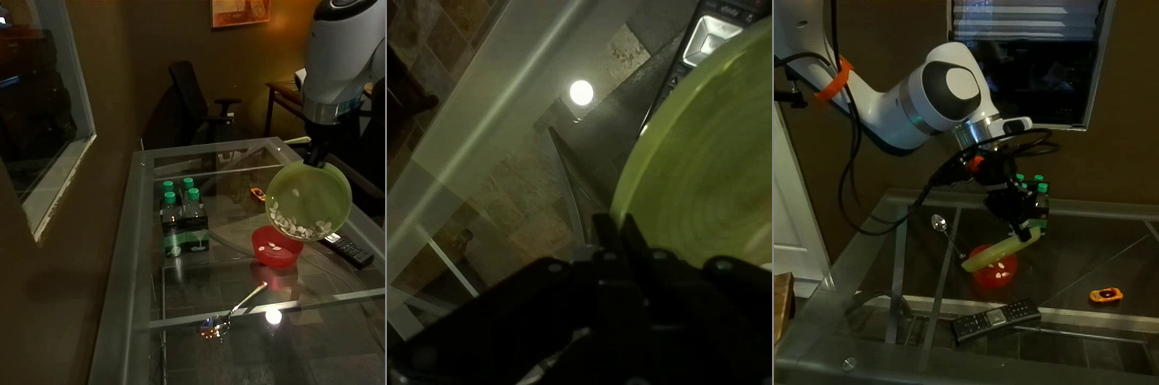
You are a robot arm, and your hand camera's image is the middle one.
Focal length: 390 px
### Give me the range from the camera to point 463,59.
Measured from the camera, point 463,59 is 140.2 centimeters away.

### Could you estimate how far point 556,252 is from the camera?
The camera is separated from point 556,252 by 152.8 centimeters.

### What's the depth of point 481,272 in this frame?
From the lens, point 481,272 is about 182.1 centimeters away.

